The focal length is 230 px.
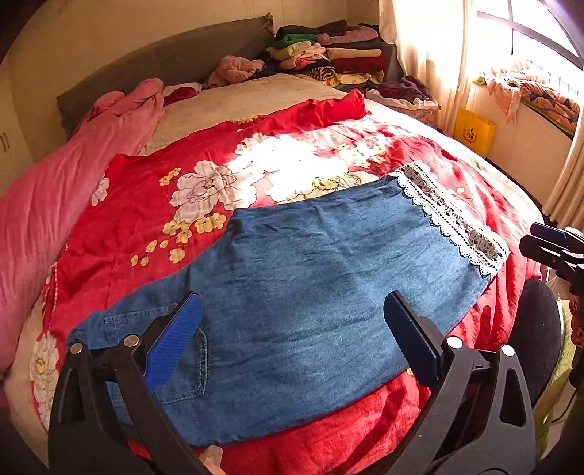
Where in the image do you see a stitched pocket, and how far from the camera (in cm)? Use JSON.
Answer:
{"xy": [190, 365], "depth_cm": 16.2}

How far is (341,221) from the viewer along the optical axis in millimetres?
263

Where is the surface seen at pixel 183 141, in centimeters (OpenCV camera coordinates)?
(-27.1, -22.9, 48.5)

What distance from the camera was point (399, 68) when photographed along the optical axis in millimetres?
1352

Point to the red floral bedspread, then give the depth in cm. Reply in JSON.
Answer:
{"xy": [146, 205], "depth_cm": 32.5}

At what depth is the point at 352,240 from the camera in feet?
0.79

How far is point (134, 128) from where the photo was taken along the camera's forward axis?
633 mm

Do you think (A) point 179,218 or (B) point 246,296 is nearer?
(B) point 246,296

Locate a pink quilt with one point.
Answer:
(55,205)

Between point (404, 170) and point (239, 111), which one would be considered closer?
point (404, 170)

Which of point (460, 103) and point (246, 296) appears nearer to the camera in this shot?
point (246, 296)

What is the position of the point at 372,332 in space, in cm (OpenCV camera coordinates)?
(7.2, 8.7, 17.6)

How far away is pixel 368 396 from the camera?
148 millimetres

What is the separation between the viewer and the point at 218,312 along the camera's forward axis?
195mm

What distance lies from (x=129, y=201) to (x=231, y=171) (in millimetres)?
196

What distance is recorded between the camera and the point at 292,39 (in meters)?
1.26

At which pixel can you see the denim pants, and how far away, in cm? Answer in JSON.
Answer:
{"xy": [292, 292], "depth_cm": 20.5}

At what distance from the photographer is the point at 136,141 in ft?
2.01

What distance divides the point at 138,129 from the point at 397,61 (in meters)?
1.93

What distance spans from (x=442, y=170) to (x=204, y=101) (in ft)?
3.81

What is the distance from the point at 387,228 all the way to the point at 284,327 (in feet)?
0.53
